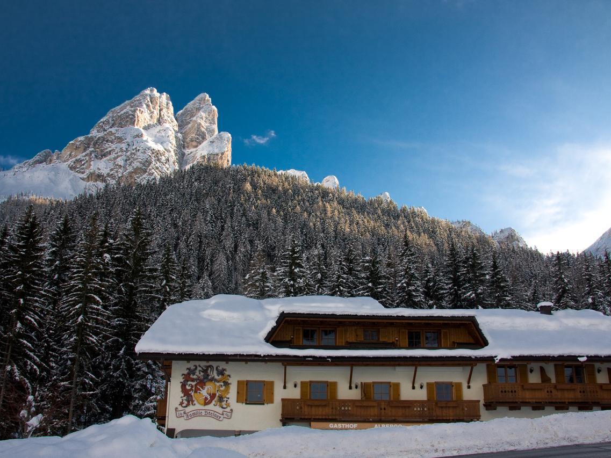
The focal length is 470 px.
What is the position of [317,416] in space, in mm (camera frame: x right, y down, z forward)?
(587, 9358, 23363)

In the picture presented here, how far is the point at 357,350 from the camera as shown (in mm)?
24854

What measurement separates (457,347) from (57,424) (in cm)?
2537

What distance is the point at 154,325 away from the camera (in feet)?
81.4

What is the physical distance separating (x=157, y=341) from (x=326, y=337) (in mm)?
9220

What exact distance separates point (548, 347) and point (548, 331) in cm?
239

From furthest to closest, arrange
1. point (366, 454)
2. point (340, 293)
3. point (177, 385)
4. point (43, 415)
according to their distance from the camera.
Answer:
point (340, 293) > point (43, 415) > point (177, 385) > point (366, 454)

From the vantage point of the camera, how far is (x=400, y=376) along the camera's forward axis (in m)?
25.5

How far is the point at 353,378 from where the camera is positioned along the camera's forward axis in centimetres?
2535

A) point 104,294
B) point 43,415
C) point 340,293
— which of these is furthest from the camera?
point 340,293

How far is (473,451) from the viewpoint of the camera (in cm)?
1484

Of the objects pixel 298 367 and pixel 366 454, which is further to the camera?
pixel 298 367

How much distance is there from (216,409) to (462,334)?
1444cm

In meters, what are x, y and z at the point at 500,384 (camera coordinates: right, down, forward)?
(10.06, 8.04, 24.41)

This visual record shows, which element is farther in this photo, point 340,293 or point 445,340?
point 340,293

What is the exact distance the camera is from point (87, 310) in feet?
110

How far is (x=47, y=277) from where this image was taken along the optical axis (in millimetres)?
38884

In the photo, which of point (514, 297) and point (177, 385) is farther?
point (514, 297)

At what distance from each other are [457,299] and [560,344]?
1170 inches

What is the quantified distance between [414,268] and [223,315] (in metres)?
31.4

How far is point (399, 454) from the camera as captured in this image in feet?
46.5

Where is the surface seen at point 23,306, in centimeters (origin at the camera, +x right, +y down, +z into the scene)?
(-1979, 548, 3278)

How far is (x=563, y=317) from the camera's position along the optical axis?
28778 millimetres
